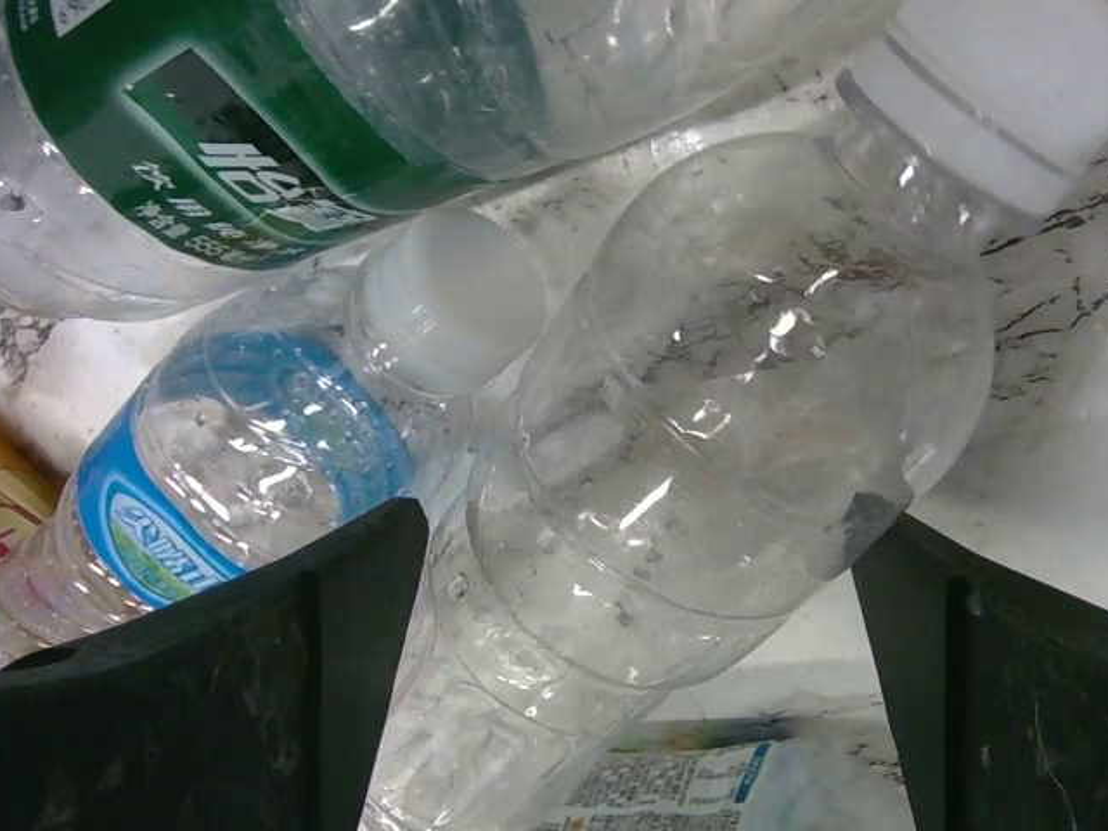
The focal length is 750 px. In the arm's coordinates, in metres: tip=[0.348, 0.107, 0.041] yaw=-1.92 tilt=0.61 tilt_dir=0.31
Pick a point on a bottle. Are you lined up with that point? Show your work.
Bottle: pixel (296, 419)
Going straight down, the gripper lands at: (632, 513)
Gap right in the image ≈ -0.068 m
Gap up in the image ≈ 0.016 m
Image right, in the arm's axes = (cos(yaw), sin(yaw)) = (cos(-1.92), sin(-1.92)) = (-0.342, -0.940)
Image up, in the arm's axes = (-sin(yaw), cos(yaw)) = (0.940, -0.342)
Move = gap right · image right + gap up · image up = -0.068 · (-0.342, -0.940) + 0.016 · (0.940, -0.342) = (0.038, 0.058) m
New position = tip + move = (0.348, 0.107) + (0.038, 0.058) = (0.386, 0.165) m
Length of the move = √(0.038² + 0.058²) = 0.069 m
Lined up (within 0.02 m)? 0.069 ≥ 0.02, so no
